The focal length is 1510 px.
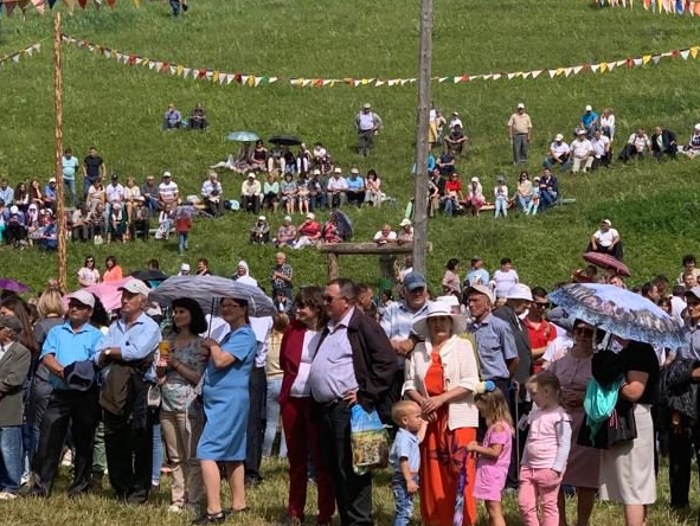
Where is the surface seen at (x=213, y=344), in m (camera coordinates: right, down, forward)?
(-0.98, 0.58, 10.87)

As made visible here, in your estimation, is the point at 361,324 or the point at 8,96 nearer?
the point at 361,324

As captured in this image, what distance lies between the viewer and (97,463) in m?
12.6

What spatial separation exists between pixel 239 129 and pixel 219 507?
2859 centimetres

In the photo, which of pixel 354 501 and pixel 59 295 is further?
pixel 59 295

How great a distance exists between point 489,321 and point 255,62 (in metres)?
34.5

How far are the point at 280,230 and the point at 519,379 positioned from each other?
18.0 metres

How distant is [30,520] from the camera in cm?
1077

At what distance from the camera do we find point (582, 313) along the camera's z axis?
9.55 m

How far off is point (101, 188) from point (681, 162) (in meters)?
12.7

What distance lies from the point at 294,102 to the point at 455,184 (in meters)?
11.3

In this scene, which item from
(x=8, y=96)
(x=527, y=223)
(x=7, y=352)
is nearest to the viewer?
(x=7, y=352)

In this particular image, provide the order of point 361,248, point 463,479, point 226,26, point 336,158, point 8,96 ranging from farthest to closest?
point 226,26
point 8,96
point 336,158
point 361,248
point 463,479

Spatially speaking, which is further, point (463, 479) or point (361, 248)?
point (361, 248)

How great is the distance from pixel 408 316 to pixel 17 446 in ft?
10.9

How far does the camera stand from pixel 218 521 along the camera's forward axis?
422 inches

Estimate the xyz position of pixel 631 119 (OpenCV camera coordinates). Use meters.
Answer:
(7.10, -3.63, 38.24)

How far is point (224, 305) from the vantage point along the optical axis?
35.8ft

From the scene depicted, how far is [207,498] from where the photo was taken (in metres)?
10.8

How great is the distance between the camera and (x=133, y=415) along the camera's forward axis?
11732 millimetres

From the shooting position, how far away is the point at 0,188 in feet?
103

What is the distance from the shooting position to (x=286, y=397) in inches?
433

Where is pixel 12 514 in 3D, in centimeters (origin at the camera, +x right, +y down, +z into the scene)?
(-246, 184, 1103)
